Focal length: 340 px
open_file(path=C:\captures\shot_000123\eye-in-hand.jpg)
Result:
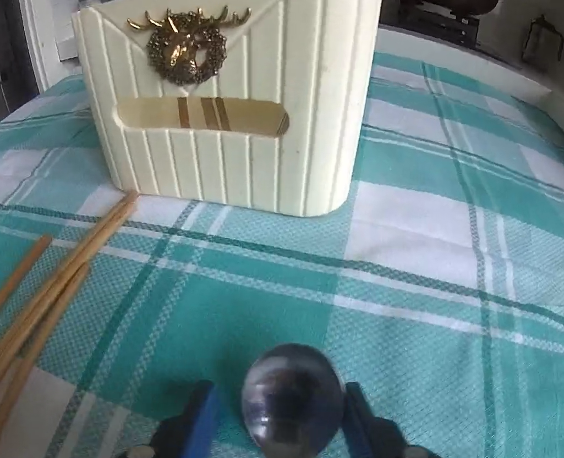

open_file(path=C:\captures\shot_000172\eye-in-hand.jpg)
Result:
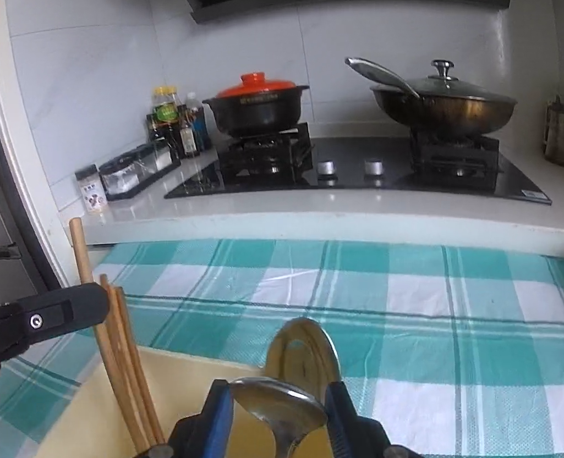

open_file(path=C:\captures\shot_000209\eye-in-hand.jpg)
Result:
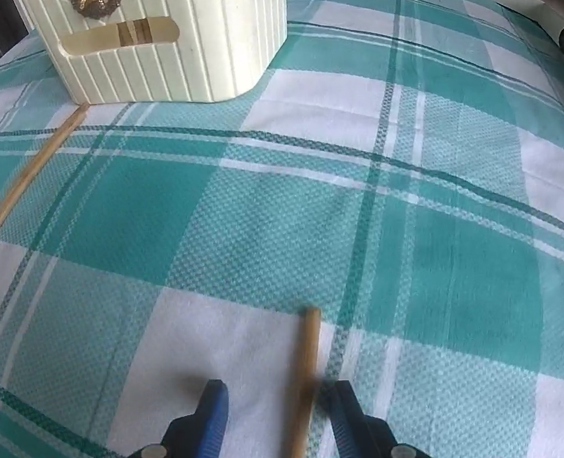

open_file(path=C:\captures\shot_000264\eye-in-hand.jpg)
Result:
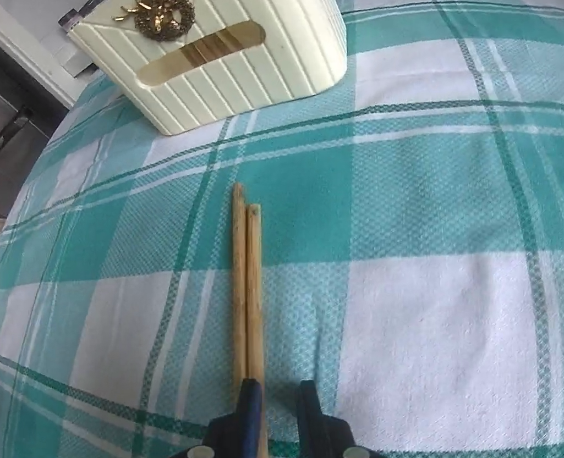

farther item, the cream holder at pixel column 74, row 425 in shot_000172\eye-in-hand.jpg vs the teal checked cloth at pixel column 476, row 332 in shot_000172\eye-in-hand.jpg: The teal checked cloth
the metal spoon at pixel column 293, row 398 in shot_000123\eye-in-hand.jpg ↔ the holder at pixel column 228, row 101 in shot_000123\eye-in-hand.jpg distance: 12.9 cm
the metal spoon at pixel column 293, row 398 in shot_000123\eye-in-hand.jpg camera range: 9.7 cm
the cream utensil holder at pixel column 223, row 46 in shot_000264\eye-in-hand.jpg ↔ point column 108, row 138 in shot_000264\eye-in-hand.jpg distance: 21.0 cm
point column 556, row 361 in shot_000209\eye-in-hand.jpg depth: 11.4 cm
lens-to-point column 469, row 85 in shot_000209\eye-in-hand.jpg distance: 22.6 cm
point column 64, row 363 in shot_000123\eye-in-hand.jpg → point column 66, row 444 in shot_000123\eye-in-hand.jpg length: 3.8 cm
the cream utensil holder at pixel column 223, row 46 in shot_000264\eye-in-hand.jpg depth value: 18.7 cm
